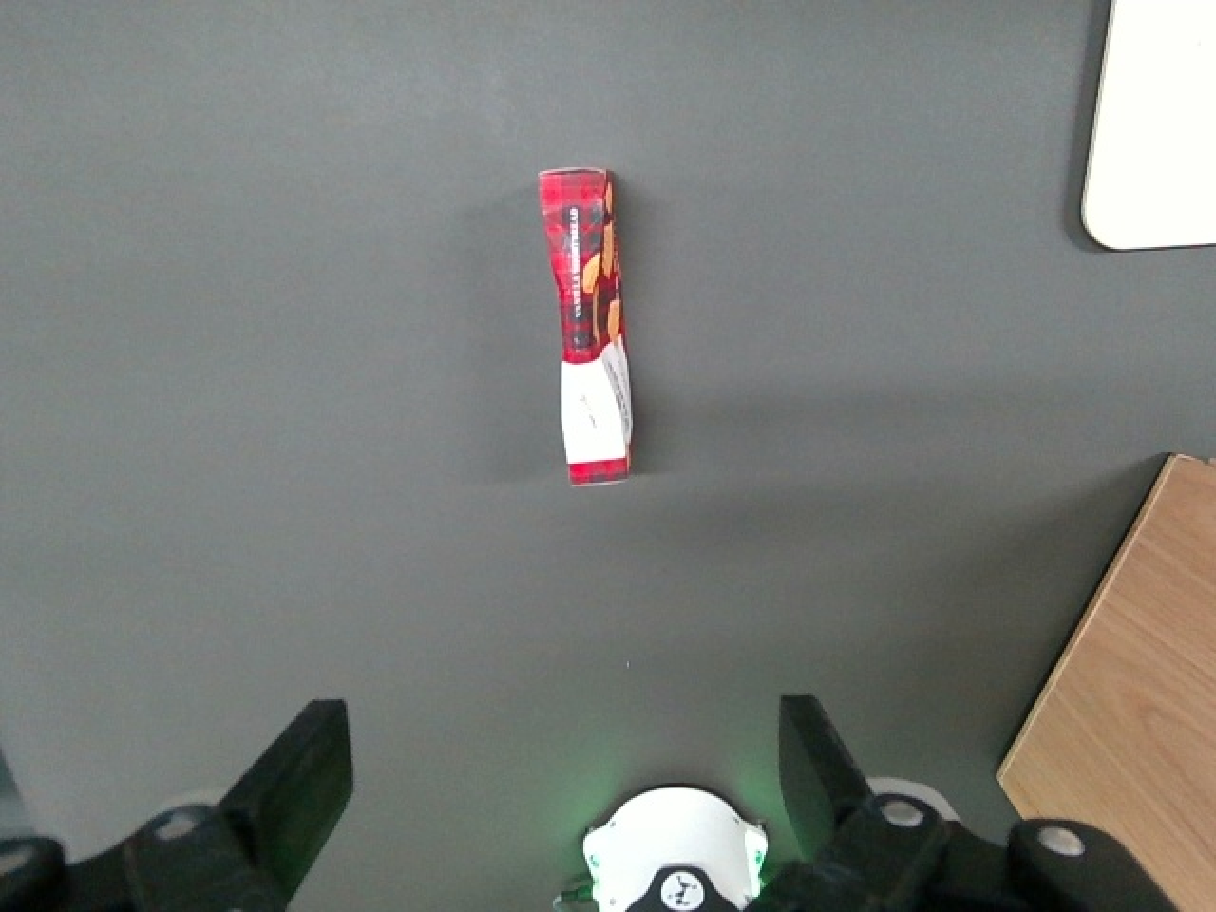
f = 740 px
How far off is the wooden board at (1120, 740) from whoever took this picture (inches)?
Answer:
23.0 inches
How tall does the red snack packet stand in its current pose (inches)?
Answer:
4.2 inches
